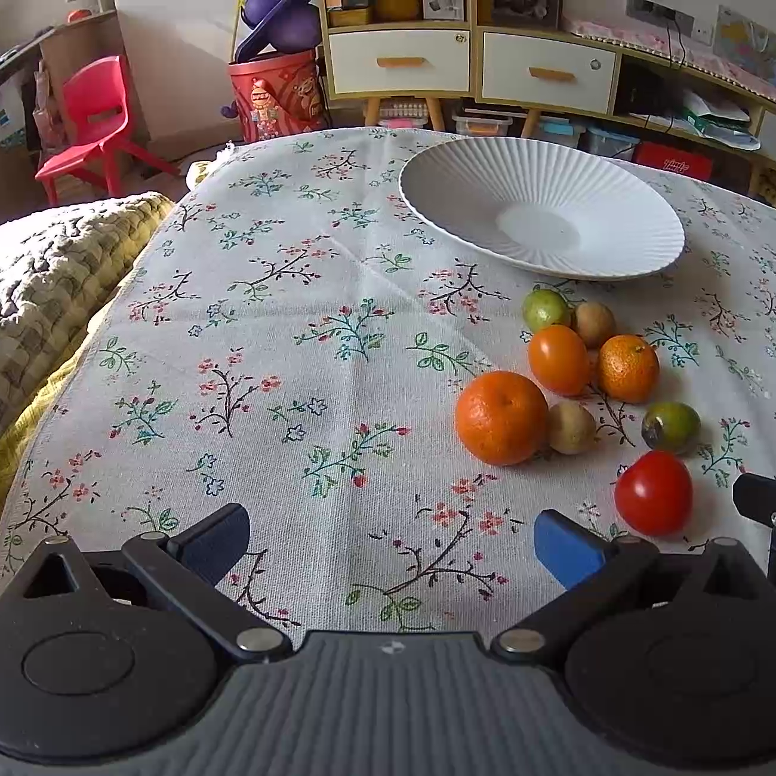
<question>Which way should the gripper drift, left or right, to bump into the green fruit @ (672, 424)?</question>
<answer>Right.</answer>
<question>Should a centred tool travel towards or away from the left side of the frame to grab the white ribbed plate @ (549, 208)?</question>
<answer>Away from.</answer>
<question>A tool is carried from the orange @ (499, 410) straight over to the red tomato @ (655, 491). Does it head left or right in the picture?</question>
<answer>Right.</answer>
